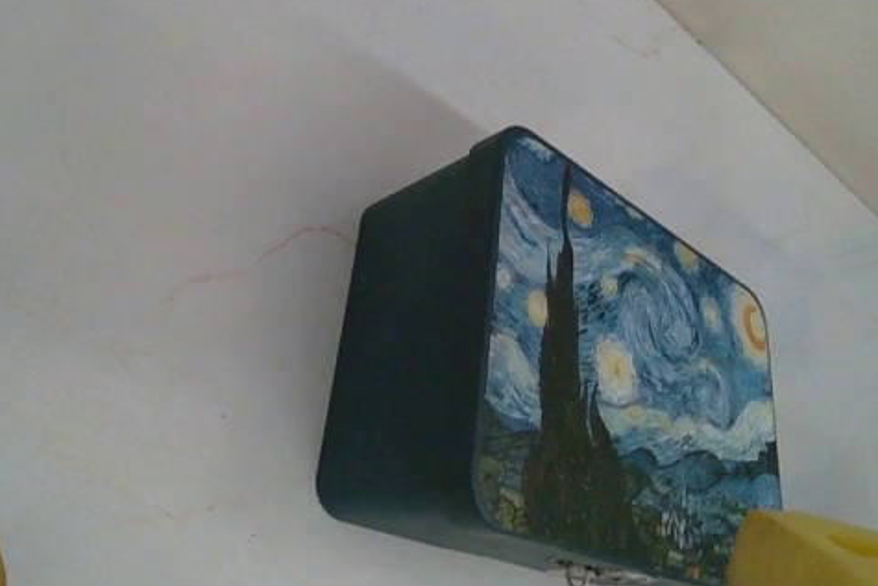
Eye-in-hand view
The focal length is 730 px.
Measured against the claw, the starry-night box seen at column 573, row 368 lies right.
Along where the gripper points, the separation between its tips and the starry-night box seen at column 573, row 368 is 12 centimeters.
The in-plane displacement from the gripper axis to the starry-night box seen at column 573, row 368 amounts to 7 centimeters right and 5 centimeters down.
